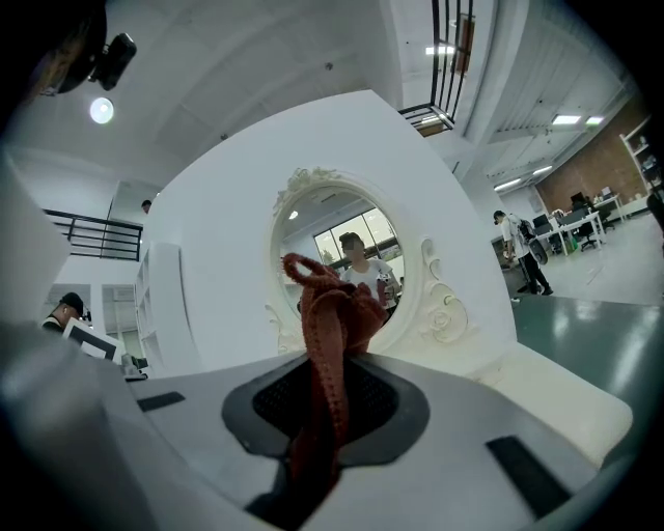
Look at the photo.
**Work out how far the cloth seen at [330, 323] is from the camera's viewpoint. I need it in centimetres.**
approximately 9.5 cm

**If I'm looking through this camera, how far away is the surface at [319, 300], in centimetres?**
approximately 9.9 cm

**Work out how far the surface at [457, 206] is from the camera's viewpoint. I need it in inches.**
approximately 15.0 in

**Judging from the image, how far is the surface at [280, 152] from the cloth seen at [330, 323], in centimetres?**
approximately 78.1 cm

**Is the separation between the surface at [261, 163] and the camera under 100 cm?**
yes

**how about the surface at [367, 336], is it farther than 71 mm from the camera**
yes

